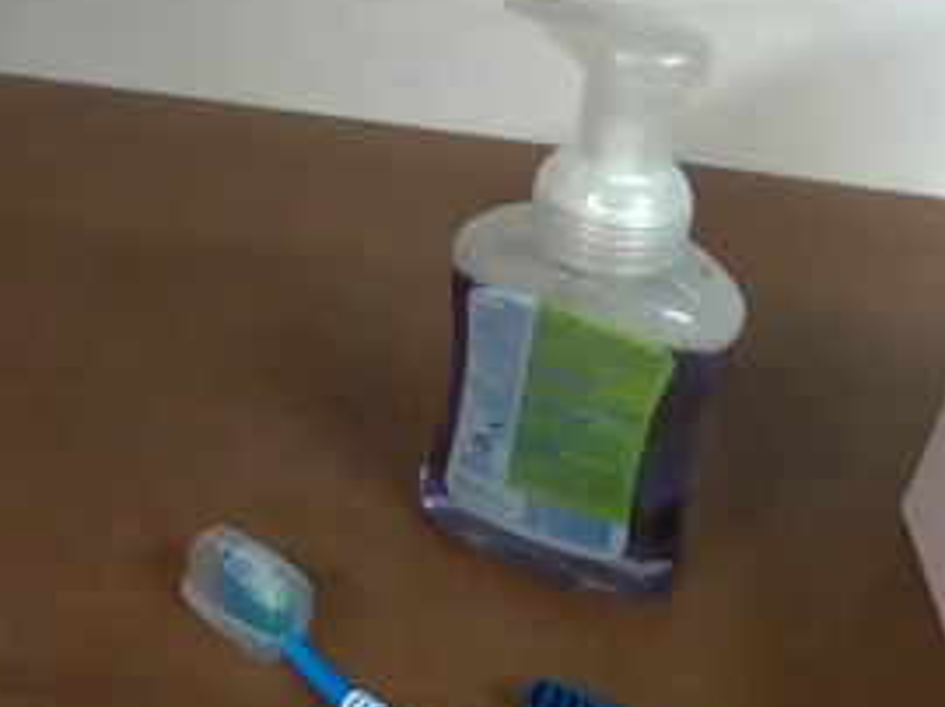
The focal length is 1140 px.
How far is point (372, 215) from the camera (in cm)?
53.4
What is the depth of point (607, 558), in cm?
33.3
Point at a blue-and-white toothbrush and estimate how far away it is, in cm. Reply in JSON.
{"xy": [250, 600], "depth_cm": 29.9}
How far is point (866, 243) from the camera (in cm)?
58.0
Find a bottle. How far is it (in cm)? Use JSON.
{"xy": [593, 302], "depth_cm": 29.2}
